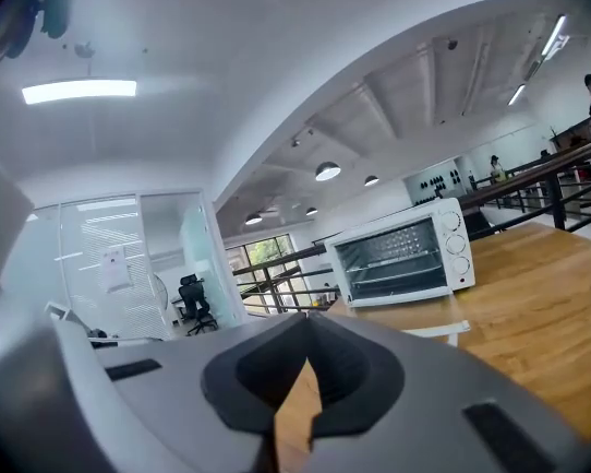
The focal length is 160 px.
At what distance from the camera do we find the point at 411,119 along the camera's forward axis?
379.9 centimetres

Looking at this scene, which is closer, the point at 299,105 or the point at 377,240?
the point at 377,240

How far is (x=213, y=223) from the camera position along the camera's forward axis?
241.8 cm

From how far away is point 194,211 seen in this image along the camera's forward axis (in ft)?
8.52

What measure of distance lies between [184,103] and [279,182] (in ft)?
13.38

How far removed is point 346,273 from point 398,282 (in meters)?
0.18

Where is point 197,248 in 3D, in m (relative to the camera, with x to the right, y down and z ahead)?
(-1.739, 0.219, 2.735)

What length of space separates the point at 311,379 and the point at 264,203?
6394 mm

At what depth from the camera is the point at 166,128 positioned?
2059 millimetres

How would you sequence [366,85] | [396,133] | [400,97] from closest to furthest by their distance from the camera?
1. [366,85]
2. [400,97]
3. [396,133]

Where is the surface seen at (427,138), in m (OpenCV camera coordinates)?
(4.748, -3.553, 4.372)

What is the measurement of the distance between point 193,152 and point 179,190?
78.7 cm

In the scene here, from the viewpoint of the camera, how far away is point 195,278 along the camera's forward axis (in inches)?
117.73

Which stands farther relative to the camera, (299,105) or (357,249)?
(299,105)

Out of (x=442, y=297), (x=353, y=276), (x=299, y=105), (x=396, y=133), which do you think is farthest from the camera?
(x=396, y=133)

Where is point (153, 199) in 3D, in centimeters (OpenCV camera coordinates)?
(-208.3, -52.3, 198.6)

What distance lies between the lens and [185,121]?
2.14m

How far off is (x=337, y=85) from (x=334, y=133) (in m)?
3.48

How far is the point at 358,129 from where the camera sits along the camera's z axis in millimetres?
4007

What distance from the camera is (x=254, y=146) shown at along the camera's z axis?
5.387 ft

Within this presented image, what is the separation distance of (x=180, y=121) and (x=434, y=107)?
620.4 centimetres

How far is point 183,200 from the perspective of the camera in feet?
7.76

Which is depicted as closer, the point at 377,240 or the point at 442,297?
the point at 442,297
